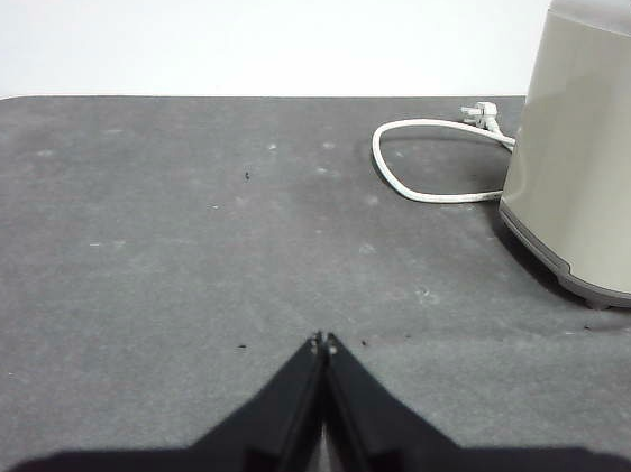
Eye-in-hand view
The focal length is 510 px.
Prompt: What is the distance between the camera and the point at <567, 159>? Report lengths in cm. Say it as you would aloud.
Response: Thirty-three centimetres.

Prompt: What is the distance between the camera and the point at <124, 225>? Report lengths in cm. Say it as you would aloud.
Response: Forty-three centimetres.

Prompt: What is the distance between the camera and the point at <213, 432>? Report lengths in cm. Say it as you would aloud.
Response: Eight centimetres.

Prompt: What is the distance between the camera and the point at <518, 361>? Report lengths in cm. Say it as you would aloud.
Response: Thirty centimetres.

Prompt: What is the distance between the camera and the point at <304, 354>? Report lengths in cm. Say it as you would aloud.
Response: Eleven centimetres.

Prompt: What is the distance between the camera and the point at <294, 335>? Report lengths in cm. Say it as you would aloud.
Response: Thirty-two centimetres.

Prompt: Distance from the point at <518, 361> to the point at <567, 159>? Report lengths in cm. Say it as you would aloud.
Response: Thirteen centimetres.

